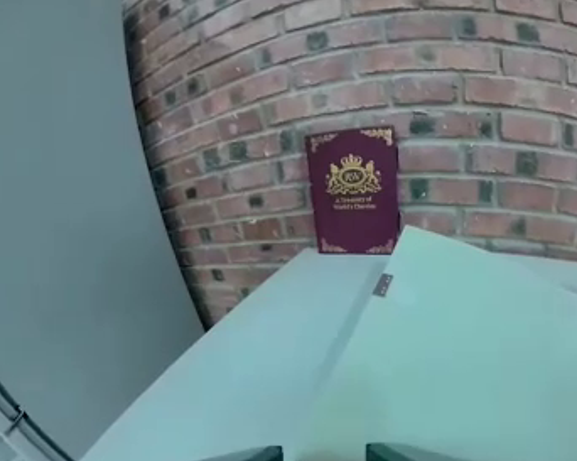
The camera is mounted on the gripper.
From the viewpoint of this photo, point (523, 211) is 36.3cm away.
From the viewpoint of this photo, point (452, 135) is 39.8cm away.
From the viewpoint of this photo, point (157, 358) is 55.3cm away.
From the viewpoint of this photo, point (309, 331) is 26.4cm away.
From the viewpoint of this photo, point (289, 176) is 54.4cm away.
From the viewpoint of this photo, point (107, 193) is 50.7cm away.
